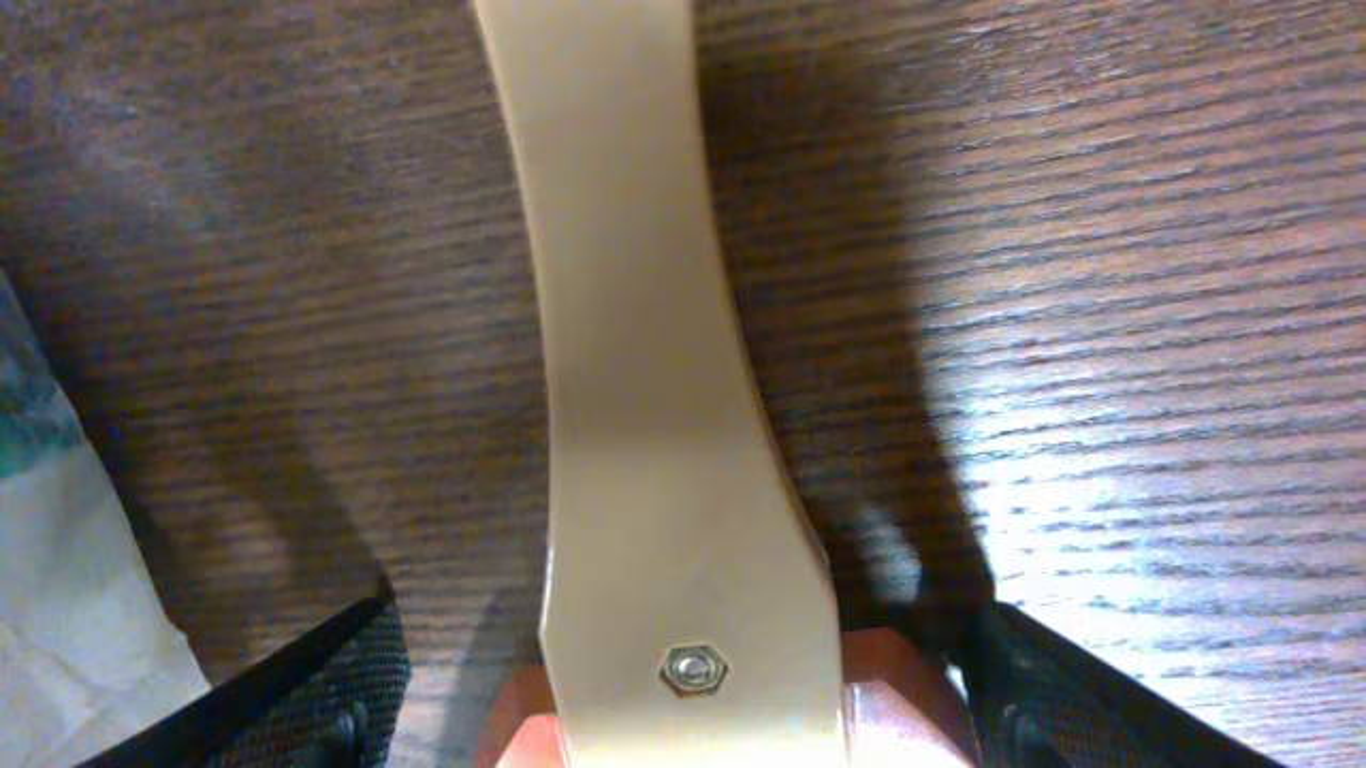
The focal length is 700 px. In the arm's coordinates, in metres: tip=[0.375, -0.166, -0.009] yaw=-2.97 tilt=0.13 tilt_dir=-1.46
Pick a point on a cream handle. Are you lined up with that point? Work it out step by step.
Cream handle: pixel (620, 321)
Where the gripper would land: (675, 635)
Gap right in the image ≈ -0.005 m
Gap up in the image ≈ 0.048 m
Image right, in the arm's axes = (cos(yaw), sin(yaw)) = (cos(-2.97), sin(-2.97)) = (-0.985, -0.171)
Image up, in the arm's axes = (-sin(yaw), cos(yaw)) = (0.171, -0.985)
Move = gap right × image right + gap up × image up = -0.005 × (-0.985, -0.171) + 0.048 × (0.171, -0.985) = (0.013, -0.046) m
New position = tip + move = (0.375, -0.166) + (0.013, -0.046) = (0.388, -0.212) m
Length of the move = √(0.013² + (-0.046)²) = 0.048 m
Lined up (within 0.02 m)? 0.048 ≥ 0.02, so no
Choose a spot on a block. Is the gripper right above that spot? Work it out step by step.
Block: pixel (897, 715)
Where the gripper would land: (675, 635)
Gap right in the image ≈ 0.025 m
Gap up in the image ≈ 0.001 m
Image right, in the arm's axes = (cos(yaw), sin(yaw)) = (cos(-2.97), sin(-2.97)) = (-0.985, -0.171)
Image up, in the arm's axes = (-sin(yaw), cos(yaw)) = (0.171, -0.985)
Move = gap right × image right + gap up × image up = 0.025 × (-0.985, -0.171) + 0.001 × (0.171, -0.985) = (-0.024, -0.005) m
New position = tip + move = (0.375, -0.166) + (-0.024, -0.005) = (0.351, -0.171) m
Length of the move = √((-0.024)² + (-0.005)²) = 0.025 m
Lined up (within 0.02 m)? 0.025 ≥ 0.02, so no
